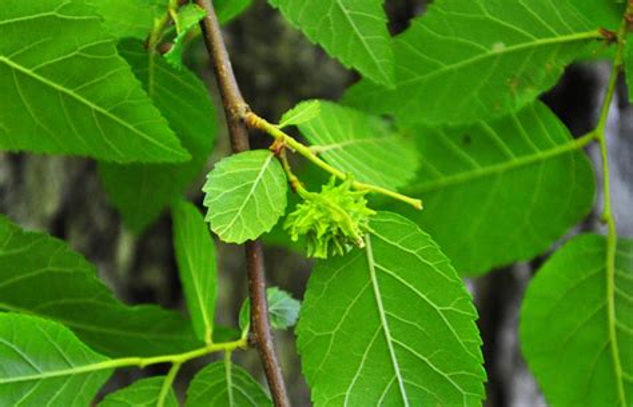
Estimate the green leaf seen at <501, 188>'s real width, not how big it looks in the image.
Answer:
0.8 in
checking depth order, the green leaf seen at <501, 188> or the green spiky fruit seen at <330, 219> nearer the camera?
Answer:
the green spiky fruit
